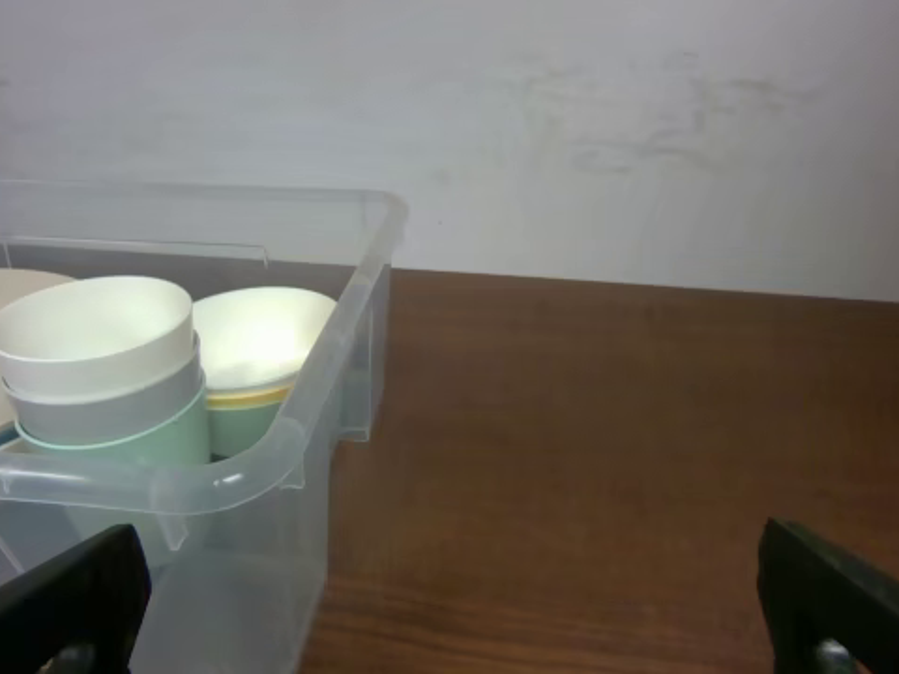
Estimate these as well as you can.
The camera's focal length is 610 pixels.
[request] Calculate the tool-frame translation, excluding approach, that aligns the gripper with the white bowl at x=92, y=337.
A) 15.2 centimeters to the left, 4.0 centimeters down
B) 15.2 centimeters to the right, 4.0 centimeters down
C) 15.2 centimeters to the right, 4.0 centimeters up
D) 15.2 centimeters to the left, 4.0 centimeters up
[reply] A) 15.2 centimeters to the left, 4.0 centimeters down
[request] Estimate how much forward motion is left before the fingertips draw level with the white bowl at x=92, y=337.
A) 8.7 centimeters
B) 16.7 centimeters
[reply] B) 16.7 centimeters
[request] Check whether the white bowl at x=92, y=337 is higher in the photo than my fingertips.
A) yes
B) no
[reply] A) yes
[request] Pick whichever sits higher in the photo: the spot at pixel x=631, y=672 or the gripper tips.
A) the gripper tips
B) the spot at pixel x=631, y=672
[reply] A) the gripper tips
